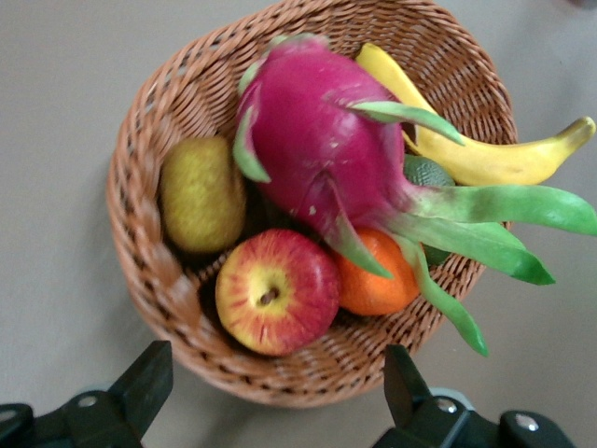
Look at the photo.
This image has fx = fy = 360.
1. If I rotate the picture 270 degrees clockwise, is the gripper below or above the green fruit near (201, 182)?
above
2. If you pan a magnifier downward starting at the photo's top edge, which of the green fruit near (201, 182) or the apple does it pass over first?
the green fruit
